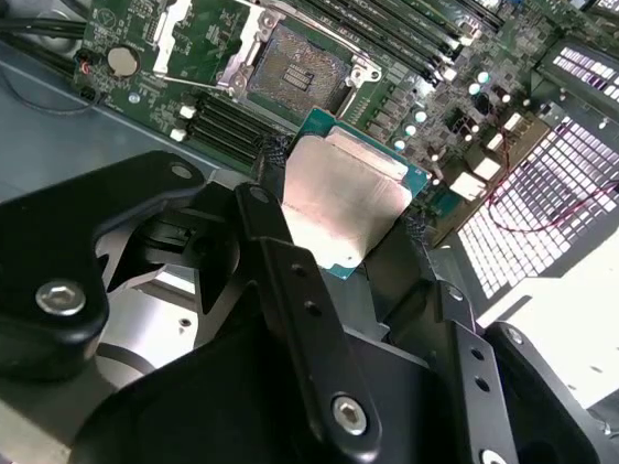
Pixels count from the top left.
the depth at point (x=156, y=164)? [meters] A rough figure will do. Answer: 0.10 meters from the camera.
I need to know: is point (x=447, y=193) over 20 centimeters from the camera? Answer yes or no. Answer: Yes
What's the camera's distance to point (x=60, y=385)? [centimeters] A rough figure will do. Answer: It's 6 centimeters away.
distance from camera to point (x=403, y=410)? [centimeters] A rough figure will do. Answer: Point (x=403, y=410) sits about 8 centimeters away.
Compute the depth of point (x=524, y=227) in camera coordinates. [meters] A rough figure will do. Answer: The depth is 0.28 meters.
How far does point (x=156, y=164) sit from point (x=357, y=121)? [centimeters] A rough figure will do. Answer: Around 25 centimeters, point to point.
